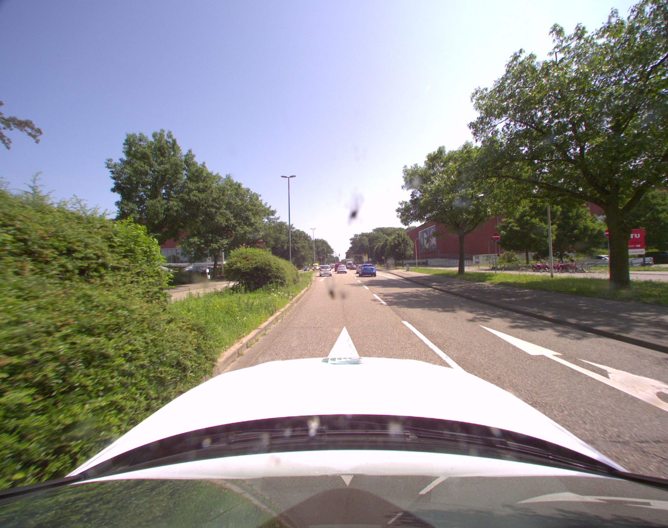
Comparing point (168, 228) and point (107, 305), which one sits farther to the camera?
point (168, 228)

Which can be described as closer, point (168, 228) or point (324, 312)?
point (324, 312)

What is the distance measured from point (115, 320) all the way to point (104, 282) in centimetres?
60

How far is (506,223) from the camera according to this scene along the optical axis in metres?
30.9

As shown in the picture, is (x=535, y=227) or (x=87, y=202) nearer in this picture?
(x=87, y=202)

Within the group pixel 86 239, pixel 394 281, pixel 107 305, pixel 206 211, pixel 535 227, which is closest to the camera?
pixel 107 305

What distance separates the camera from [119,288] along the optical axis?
275cm

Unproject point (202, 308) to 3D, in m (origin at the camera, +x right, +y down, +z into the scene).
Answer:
(-3.21, 1.08, 5.88)

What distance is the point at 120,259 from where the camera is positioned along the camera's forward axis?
3214mm

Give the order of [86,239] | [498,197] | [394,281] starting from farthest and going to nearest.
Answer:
[394,281], [498,197], [86,239]

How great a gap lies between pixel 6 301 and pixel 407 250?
2157 inches

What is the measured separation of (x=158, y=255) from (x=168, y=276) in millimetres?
380

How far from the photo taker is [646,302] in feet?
22.6

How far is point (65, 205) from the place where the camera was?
3.33m

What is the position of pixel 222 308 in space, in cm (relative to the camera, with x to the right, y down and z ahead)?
(-253, 100, 546)

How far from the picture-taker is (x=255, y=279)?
428 inches

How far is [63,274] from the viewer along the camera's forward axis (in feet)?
6.67

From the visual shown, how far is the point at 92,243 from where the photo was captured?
290 cm

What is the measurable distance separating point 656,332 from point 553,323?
5.36 ft

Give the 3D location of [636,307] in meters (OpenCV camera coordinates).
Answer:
(7.63, 1.13, 6.40)

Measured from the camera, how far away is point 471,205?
1905 cm

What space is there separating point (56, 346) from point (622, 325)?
849 cm

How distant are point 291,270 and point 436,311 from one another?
8906mm
